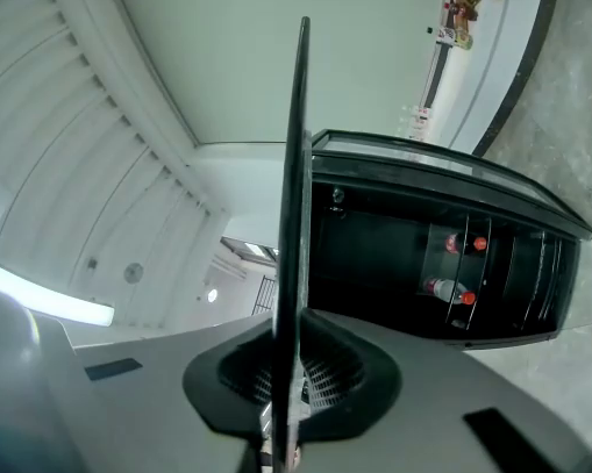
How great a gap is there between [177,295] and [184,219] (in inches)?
47.09

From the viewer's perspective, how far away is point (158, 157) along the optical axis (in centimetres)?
174.8

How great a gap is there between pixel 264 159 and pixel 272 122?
367 millimetres

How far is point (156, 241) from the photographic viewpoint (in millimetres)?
1998

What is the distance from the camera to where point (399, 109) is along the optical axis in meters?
1.064

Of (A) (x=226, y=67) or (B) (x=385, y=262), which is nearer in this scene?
(B) (x=385, y=262)

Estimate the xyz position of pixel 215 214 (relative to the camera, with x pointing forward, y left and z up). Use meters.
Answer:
(2.972, 1.432, 0.381)

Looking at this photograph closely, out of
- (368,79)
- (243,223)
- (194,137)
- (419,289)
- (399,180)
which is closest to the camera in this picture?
(399,180)

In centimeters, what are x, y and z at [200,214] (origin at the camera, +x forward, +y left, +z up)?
(277.8, 162.5, 35.9)

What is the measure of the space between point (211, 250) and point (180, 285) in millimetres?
737

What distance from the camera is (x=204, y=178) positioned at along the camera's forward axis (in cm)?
218.2

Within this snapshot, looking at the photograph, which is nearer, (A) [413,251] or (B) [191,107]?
(A) [413,251]

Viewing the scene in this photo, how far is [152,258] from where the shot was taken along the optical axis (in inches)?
77.56

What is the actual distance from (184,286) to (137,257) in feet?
2.964

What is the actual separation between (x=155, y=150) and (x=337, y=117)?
6.861 ft

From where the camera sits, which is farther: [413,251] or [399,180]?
[413,251]

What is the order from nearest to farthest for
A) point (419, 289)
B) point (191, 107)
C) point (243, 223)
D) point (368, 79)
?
point (419, 289), point (368, 79), point (191, 107), point (243, 223)

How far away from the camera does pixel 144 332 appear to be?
1.764 meters

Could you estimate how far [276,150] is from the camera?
162.0cm

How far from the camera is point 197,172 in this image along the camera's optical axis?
2.081 m

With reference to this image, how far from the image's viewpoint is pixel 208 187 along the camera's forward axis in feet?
7.801

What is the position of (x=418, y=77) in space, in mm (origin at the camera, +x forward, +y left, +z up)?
(796, -855, 1081)

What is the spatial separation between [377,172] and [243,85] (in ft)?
4.964
